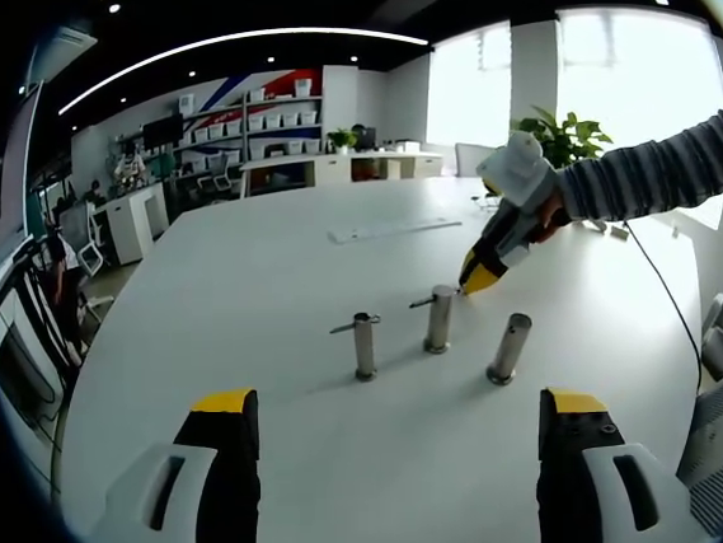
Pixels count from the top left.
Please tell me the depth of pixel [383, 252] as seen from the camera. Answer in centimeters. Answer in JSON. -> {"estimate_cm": 44.5}
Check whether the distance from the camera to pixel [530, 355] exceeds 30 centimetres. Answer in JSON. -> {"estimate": false}
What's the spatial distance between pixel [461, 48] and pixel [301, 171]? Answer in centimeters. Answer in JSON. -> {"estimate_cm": 344.7}
